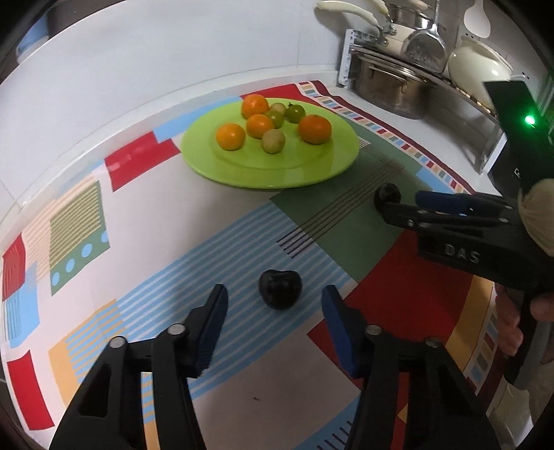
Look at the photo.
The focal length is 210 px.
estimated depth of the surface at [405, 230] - 0.180 m
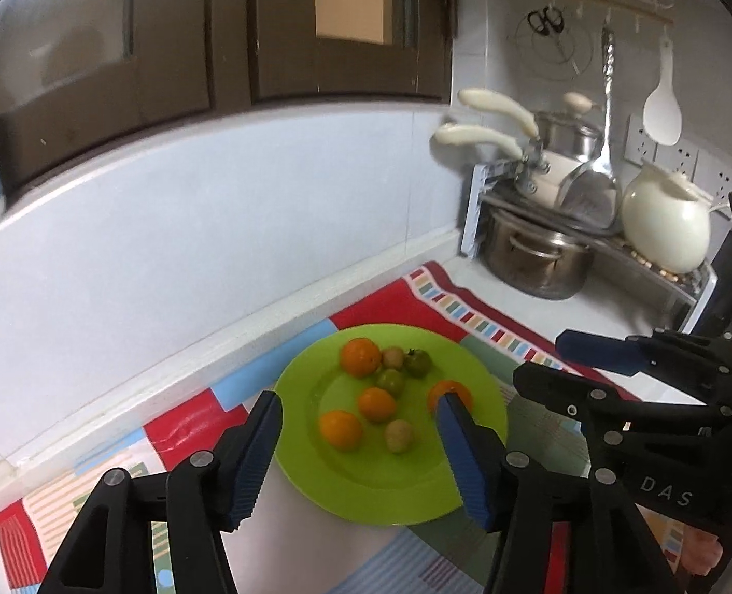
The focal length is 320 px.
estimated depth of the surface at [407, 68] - 0.374 m
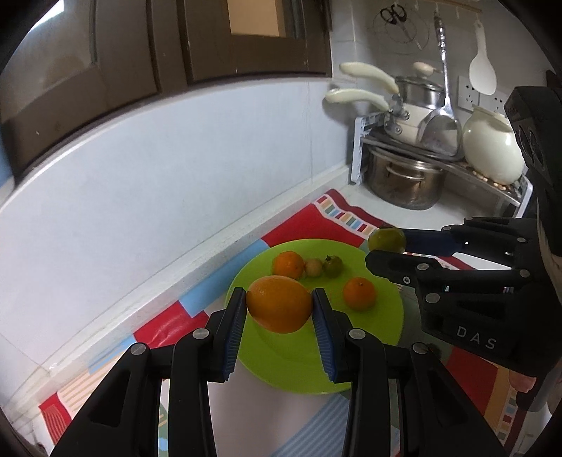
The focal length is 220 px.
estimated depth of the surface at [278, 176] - 0.335 m
